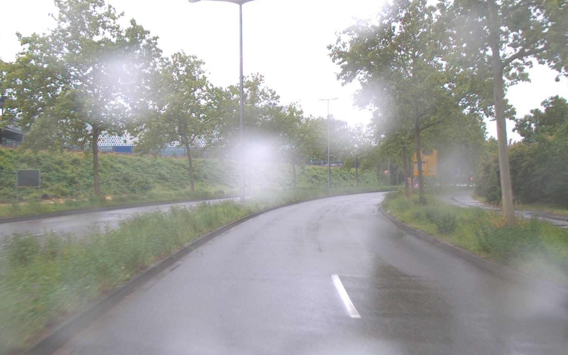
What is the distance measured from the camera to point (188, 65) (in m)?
46.2

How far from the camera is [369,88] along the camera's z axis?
2724 centimetres

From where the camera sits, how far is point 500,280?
9266 millimetres

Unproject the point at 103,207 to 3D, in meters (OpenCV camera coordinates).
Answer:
(-9.20, 1.43, 27.97)

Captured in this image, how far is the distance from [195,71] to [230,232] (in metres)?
32.9

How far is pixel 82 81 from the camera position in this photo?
94.5ft

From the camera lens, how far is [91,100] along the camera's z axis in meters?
26.2

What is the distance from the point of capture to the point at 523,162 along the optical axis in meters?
34.2

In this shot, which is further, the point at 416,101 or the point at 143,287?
the point at 416,101

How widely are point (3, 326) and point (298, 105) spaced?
243 ft

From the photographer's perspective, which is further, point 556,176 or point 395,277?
point 556,176

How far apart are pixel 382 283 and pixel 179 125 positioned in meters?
38.9

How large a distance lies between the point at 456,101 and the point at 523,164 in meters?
9.68

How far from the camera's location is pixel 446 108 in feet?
81.0

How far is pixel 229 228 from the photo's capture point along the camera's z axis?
17790 mm

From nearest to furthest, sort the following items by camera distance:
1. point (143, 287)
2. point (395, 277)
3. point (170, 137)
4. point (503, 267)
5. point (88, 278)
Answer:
point (88, 278) < point (143, 287) < point (395, 277) < point (503, 267) < point (170, 137)

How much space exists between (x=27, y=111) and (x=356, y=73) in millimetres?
17777

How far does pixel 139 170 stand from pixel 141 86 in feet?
151

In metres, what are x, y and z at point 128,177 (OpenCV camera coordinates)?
(-20.15, 0.01, 71.29)

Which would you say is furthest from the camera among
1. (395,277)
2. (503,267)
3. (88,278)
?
(503,267)

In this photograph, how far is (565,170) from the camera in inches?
1130

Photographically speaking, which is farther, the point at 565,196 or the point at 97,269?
the point at 565,196

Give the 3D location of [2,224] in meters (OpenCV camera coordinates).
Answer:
(-9.55, 1.53, 18.65)
